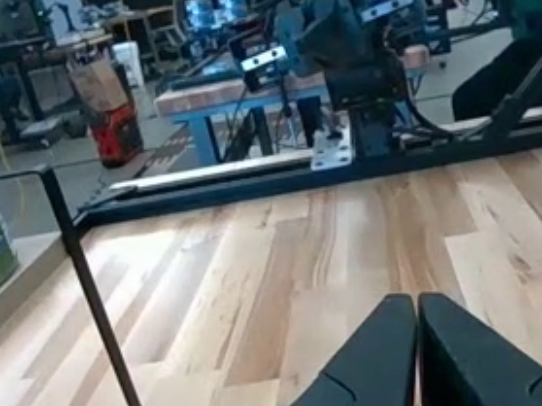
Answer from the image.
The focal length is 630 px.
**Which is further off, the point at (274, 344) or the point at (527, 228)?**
The point at (527, 228).

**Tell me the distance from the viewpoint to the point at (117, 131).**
5102 millimeters.

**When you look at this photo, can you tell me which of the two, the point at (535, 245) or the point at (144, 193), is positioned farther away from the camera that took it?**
The point at (144, 193).

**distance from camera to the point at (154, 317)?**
540 millimeters.

